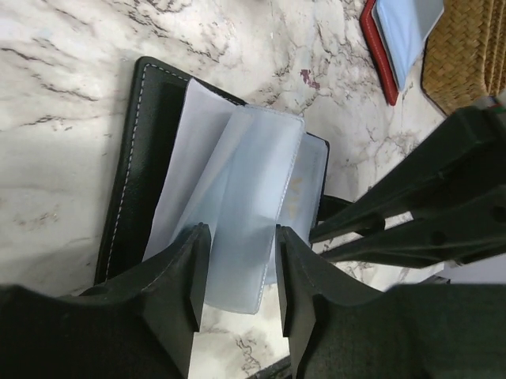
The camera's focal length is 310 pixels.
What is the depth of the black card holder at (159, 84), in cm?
13.3
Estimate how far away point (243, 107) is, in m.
0.165
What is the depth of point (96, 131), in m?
0.118
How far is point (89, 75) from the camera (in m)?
0.114
